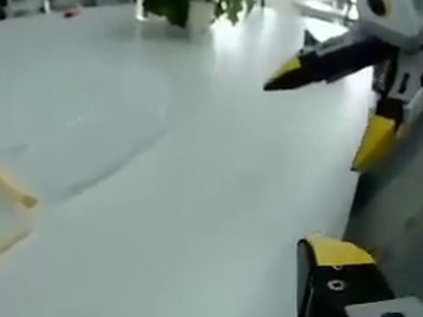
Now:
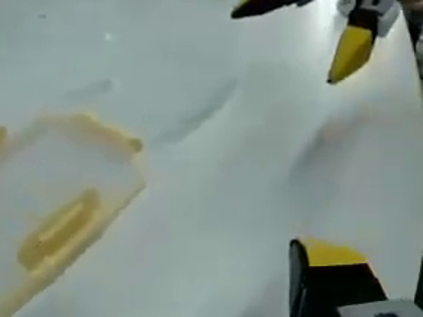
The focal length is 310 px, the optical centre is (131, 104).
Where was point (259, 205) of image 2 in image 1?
[121, 262]
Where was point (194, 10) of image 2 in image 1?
[136, 73]
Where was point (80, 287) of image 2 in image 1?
out of view
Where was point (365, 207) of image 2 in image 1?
[242, 273]
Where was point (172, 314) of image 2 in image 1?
out of view
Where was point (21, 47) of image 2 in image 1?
out of view
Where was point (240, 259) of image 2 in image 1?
[87, 304]
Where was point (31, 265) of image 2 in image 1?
out of view
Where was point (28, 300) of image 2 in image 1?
out of view
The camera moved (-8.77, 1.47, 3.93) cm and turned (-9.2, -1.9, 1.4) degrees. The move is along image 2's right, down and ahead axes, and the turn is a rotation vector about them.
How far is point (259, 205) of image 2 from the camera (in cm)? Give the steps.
In image 1: (121, 262)
Lens distortion: too large to triangulate
Depth ≈ 19.6 cm
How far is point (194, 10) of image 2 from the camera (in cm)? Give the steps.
In image 1: (136, 73)
Lens distortion: too large to triangulate
Depth ≈ 53.7 cm
